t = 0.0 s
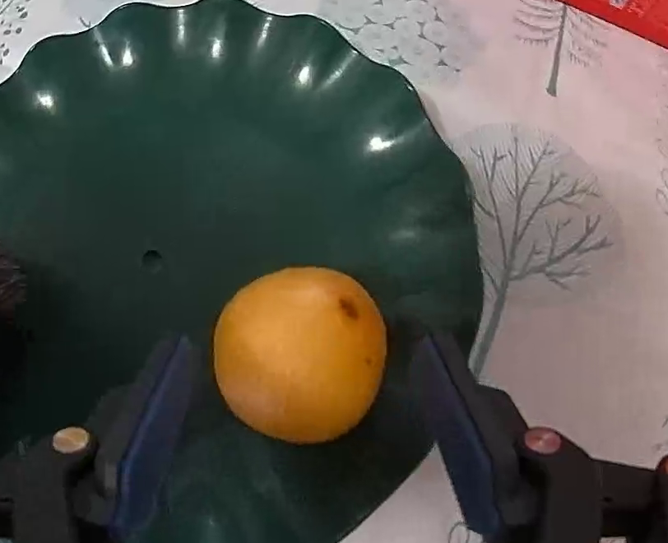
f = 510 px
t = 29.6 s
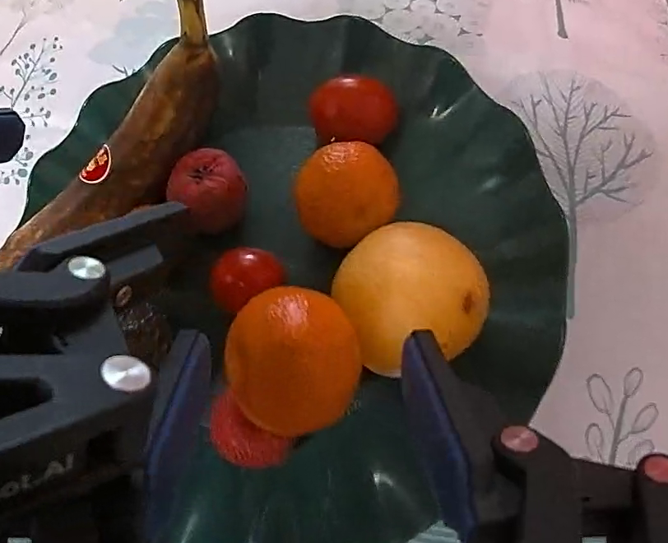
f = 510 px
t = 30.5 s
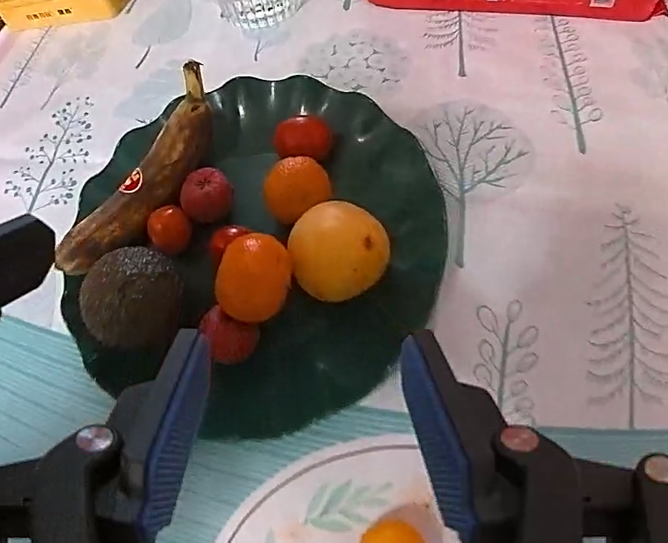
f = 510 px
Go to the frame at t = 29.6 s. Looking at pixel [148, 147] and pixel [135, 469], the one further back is pixel [148, 147].
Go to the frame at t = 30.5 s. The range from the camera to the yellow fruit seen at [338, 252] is 24.9 cm.
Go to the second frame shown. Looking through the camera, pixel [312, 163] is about 18.2 cm away.
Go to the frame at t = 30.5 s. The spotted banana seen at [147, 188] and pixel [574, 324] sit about 26.9 cm from each other.
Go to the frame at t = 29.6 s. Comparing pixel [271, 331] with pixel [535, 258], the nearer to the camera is pixel [271, 331].
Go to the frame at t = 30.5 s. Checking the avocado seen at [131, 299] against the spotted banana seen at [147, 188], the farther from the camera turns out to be the spotted banana.
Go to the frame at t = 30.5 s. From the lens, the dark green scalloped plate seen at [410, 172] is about 29.4 cm away.
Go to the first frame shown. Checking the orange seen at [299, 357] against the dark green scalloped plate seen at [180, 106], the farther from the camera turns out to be the dark green scalloped plate.
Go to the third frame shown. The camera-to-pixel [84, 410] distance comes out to 27.9 cm.
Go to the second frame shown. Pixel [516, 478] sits 7.5 cm from the camera.
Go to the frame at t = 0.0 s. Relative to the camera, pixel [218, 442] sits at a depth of 16.4 cm.
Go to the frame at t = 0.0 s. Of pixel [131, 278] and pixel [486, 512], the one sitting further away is pixel [131, 278].
